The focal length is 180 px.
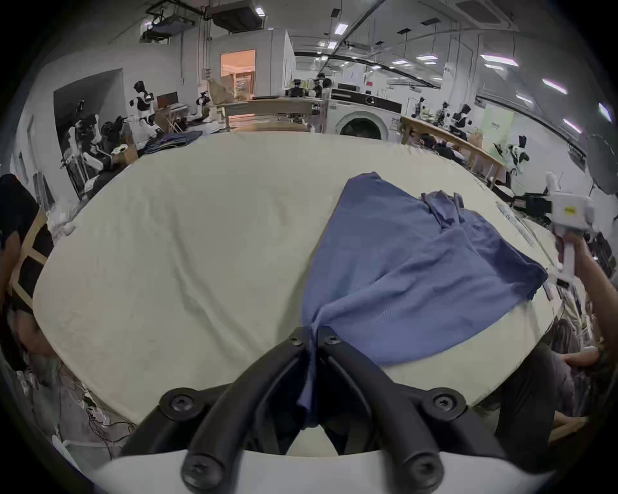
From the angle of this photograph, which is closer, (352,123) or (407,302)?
(407,302)

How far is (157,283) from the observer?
19.7 cm

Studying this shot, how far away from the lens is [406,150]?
0.810 metres

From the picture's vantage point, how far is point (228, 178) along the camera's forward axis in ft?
1.330

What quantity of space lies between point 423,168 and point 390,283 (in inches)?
27.86

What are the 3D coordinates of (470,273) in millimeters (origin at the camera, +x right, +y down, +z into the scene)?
(246, 39, 207)

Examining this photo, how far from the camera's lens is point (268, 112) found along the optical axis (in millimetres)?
1219

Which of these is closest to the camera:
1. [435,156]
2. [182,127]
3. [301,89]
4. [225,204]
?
[225,204]

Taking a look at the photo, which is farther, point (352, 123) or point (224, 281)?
point (352, 123)

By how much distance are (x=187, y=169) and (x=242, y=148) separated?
0.760 feet

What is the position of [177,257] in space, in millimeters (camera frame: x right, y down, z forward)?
(-199, 15, 230)

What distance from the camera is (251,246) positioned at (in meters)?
0.260

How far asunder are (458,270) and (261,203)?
36.7cm

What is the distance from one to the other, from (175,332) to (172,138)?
988mm

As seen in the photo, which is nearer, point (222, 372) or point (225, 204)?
point (222, 372)

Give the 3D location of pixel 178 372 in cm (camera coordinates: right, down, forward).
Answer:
(-13.9, 13.2, 13.1)

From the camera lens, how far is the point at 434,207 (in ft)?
1.185

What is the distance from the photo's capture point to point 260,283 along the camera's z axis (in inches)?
8.64

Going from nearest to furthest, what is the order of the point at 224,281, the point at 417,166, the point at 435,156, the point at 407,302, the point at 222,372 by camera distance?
the point at 222,372
the point at 407,302
the point at 224,281
the point at 417,166
the point at 435,156

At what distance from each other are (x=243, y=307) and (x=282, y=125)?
1.938m

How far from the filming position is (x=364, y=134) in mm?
1265

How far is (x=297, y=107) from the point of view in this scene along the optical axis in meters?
1.197

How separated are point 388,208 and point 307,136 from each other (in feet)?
2.180
